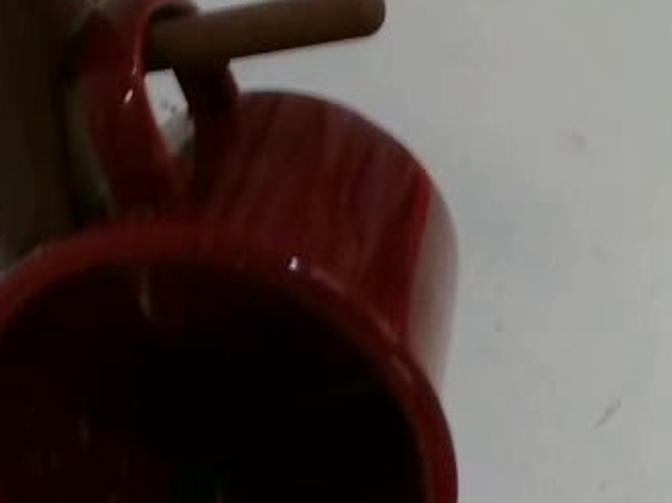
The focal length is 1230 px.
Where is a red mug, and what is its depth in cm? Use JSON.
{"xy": [247, 322], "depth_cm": 29.4}
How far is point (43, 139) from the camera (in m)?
0.25
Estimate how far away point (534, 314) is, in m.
0.53
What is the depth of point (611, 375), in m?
0.51
